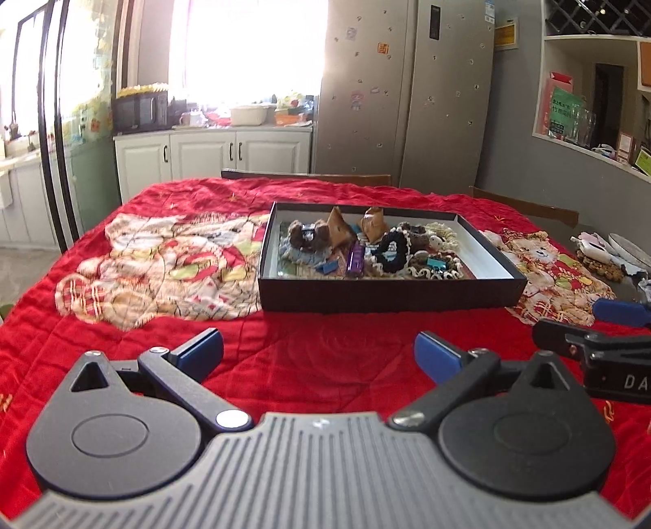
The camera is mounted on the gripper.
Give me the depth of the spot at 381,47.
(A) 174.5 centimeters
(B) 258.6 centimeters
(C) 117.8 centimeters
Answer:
(C)
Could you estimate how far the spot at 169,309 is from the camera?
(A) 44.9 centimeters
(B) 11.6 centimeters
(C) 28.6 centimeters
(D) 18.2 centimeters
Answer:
(C)
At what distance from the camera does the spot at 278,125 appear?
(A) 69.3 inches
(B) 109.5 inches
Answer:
(A)
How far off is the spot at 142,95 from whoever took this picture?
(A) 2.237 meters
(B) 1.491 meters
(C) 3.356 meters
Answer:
(B)
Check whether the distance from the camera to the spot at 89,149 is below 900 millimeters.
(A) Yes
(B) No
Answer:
(B)
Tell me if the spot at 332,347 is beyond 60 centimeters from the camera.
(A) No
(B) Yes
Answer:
(A)
